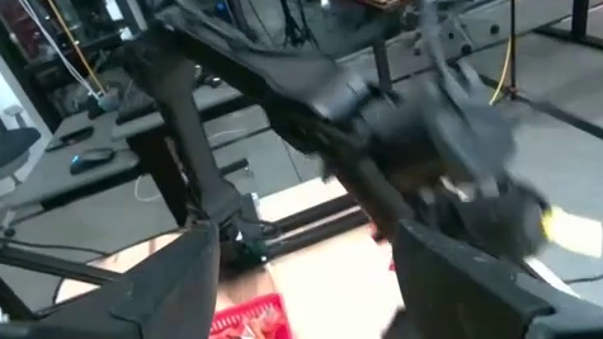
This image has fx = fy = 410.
**Question:** For this photo, is the spot at pixel x=269, y=97 or the spot at pixel x=566, y=74 closer to the camera?
**Answer:** the spot at pixel x=269, y=97

**Question:** For this photo, is the spot at pixel x=74, y=311 or the spot at pixel x=239, y=119 closer to the camera?
**Answer:** the spot at pixel x=74, y=311

**Question:** For this photo, is the spot at pixel x=571, y=268 or the spot at pixel x=319, y=127 closer to the camera?
**Answer:** the spot at pixel x=319, y=127

**Question:** For this image, determine the depth of the spot at pixel x=462, y=8. In feet, please. No need to be exact.
**Answer:** 11ft

**Question:** Distance from the spot at pixel x=566, y=74 to the spot at pixel x=462, y=8? In feet, please. No need to be exact.
**Answer:** 4ft

